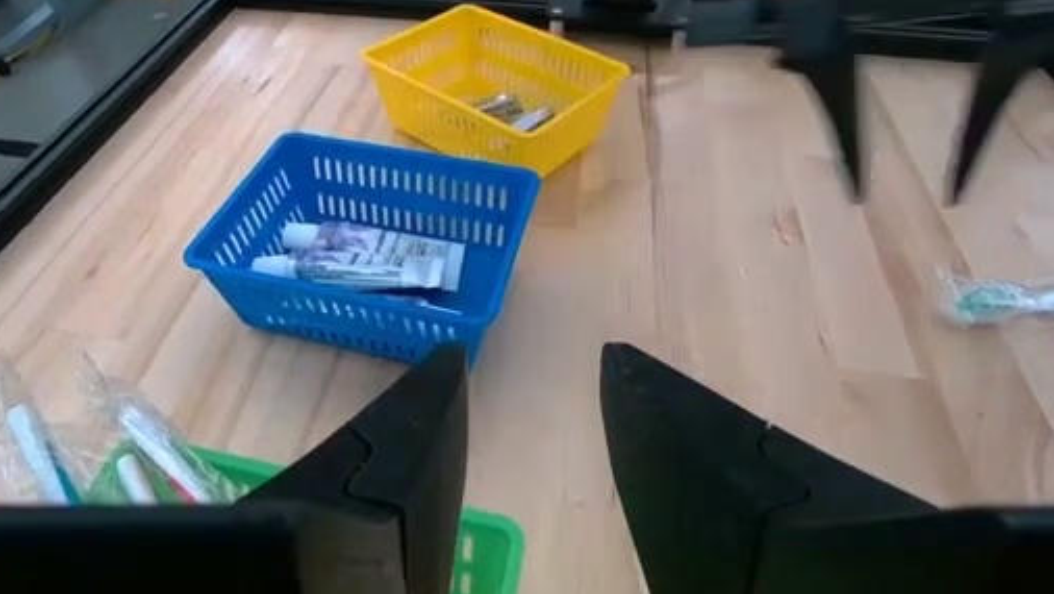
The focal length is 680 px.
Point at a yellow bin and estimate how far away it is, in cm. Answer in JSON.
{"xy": [467, 57], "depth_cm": 52.6}
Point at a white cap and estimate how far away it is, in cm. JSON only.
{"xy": [300, 232], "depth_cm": 38.1}
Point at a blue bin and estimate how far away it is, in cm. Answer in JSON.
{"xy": [319, 180], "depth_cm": 40.0}
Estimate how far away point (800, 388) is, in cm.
33.2
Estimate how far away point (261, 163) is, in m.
0.368
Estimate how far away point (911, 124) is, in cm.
50.2
